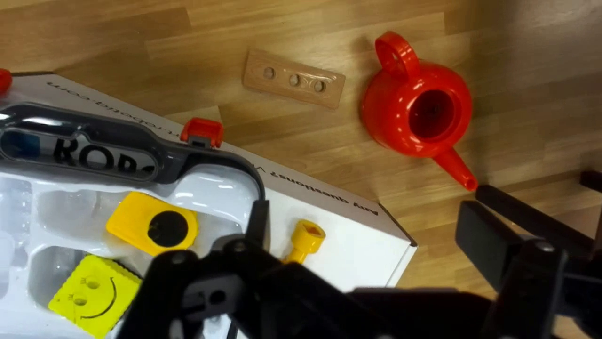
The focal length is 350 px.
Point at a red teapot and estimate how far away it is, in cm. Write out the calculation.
Location: (394, 113)
Edge pixels: (404, 155), (450, 68)
Apparent size = √((450 − 404)² + (155 − 68)²) = 98 px
Physical size ≈ 9.8 cm
Distance from the camera = focal length × physical size ÷ apparent size = 350 × 9.8 ÷ 98 = 35.0 cm
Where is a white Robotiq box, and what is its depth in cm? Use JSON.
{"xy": [340, 249], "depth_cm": 35.7}
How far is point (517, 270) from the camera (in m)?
0.096
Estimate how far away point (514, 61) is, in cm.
43.2
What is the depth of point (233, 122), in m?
0.410
